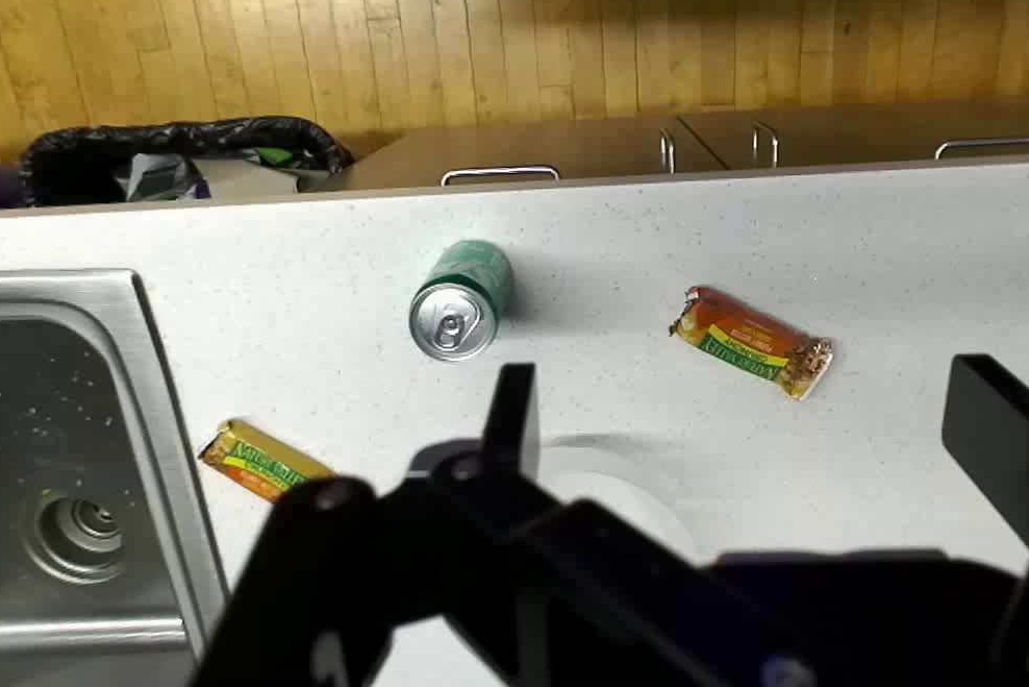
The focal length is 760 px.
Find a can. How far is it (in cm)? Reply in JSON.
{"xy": [460, 302], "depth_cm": 47.9}
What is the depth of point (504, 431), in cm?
13.0
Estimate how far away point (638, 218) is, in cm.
56.3
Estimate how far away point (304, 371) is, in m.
0.594
